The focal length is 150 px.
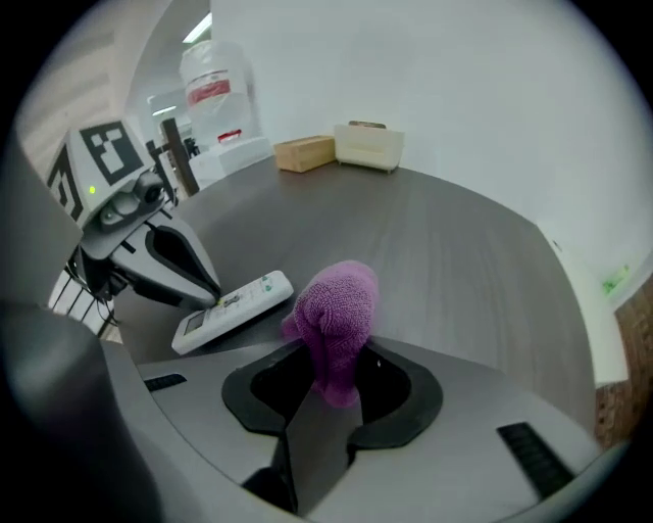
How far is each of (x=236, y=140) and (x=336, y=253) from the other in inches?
27.72

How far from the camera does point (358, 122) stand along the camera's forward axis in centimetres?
35.5

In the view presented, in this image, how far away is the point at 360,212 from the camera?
27.7 cm

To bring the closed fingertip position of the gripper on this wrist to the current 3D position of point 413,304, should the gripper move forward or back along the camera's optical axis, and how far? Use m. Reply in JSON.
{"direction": "forward", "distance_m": 0.053}

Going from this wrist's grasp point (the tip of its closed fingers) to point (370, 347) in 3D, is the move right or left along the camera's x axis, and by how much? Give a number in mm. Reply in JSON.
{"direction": "right", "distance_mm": 28}

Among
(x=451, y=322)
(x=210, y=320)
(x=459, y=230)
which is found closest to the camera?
(x=210, y=320)

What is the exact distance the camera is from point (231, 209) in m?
0.30

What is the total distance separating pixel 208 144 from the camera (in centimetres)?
45.5

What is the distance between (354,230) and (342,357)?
0.20m

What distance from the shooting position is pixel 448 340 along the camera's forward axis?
12.9 cm

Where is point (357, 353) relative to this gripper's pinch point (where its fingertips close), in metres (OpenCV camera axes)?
(0.022, 0.003, -0.025)

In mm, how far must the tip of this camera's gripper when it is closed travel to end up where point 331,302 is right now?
42

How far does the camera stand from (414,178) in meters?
0.43

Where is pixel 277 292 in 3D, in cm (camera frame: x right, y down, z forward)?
(-5.2, 3.2, 13.7)

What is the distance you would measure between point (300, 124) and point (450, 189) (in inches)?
24.69

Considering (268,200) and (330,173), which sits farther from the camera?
(330,173)

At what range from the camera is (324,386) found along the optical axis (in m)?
0.09

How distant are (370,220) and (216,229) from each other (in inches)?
11.48

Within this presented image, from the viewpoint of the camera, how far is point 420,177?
43.7 cm

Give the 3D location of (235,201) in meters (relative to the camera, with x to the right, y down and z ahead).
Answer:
(-0.235, -0.137, 0.321)

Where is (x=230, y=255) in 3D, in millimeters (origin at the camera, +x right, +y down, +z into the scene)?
(-155, -4, 207)

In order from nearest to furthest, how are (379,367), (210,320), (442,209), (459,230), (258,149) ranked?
(379,367) < (210,320) < (459,230) < (442,209) < (258,149)

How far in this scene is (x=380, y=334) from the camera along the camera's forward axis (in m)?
0.14

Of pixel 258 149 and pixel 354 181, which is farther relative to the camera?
pixel 258 149

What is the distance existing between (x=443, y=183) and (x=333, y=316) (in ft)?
1.92

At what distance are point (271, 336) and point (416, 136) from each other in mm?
655
